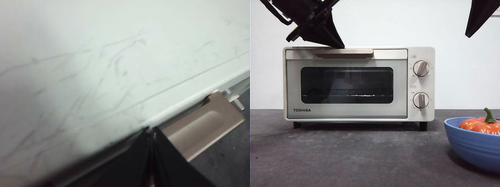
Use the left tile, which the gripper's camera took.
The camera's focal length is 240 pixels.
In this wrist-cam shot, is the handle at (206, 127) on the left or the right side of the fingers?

right

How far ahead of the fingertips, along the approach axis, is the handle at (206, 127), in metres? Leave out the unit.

0.015

